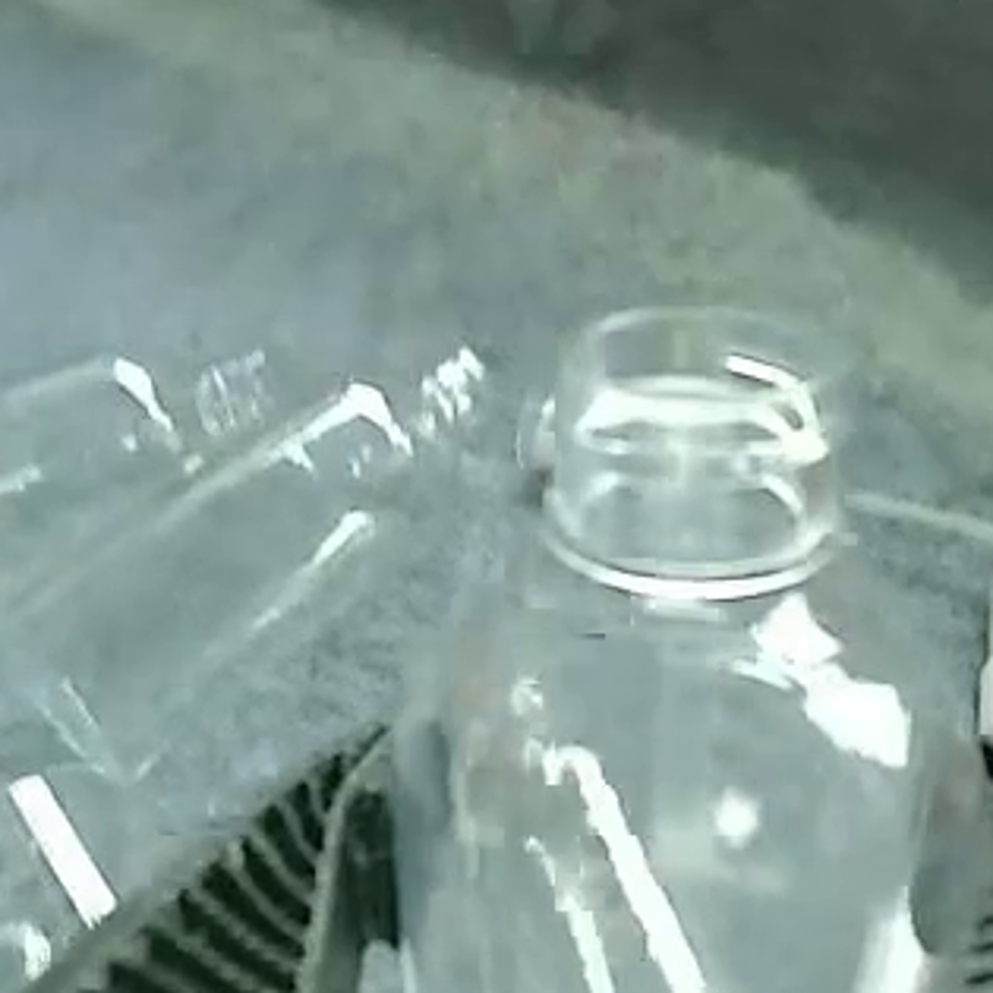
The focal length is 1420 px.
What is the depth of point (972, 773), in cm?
11.2
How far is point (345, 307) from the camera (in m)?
0.37
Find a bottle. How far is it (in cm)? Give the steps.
Position in the image: (691, 859)
Endpoints: (395, 773), (978, 773)
Size in the image = 978 - 395 = 583 px
True size ≈ 4.7 cm
Depth = focal length · true size / size in the image = 1420 · 4.7 / 583 = 11.4 cm
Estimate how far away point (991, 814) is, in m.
0.11
